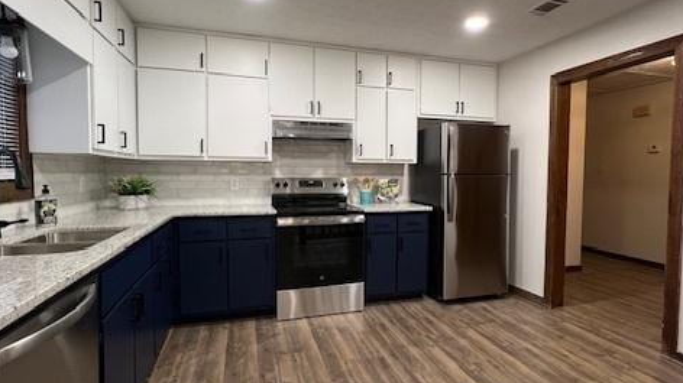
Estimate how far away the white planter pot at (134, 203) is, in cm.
311.1
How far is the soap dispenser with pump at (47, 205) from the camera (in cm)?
228.3
